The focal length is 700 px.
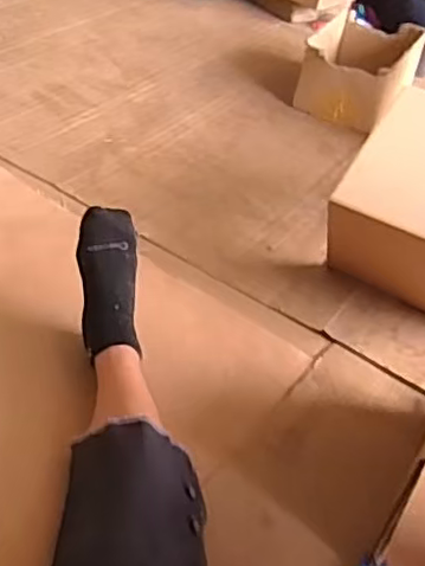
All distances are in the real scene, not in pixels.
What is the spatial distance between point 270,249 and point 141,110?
18.43 inches

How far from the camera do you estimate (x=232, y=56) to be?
1.68 m

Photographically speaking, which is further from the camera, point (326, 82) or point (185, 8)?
point (185, 8)

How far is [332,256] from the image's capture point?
108.1 cm

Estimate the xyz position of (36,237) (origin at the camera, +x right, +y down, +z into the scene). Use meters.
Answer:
(-0.265, -0.068, 1.027)

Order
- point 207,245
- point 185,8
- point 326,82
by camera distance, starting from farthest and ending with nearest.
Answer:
1. point 185,8
2. point 326,82
3. point 207,245

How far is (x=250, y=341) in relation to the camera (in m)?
0.98

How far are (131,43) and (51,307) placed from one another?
927 millimetres

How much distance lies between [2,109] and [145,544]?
955 millimetres

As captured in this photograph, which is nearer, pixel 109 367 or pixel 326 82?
pixel 109 367

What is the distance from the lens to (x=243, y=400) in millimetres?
907

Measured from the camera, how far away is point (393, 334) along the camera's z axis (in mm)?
1041

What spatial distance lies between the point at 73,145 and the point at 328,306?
0.56 metres

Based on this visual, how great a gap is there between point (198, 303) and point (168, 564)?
422 mm

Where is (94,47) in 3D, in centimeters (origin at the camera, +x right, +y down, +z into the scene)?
(-27.9, -55.8, 158.3)

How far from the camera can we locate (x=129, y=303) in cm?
87.0

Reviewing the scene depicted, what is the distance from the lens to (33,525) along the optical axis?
720 millimetres

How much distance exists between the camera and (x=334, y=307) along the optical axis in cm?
106.4

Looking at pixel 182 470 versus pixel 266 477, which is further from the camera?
pixel 266 477

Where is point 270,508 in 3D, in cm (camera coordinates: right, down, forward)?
(5.9, 23.8, 81.0)

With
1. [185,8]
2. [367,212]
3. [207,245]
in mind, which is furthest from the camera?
[185,8]

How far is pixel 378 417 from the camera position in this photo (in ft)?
3.04

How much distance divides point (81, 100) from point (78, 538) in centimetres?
97.2
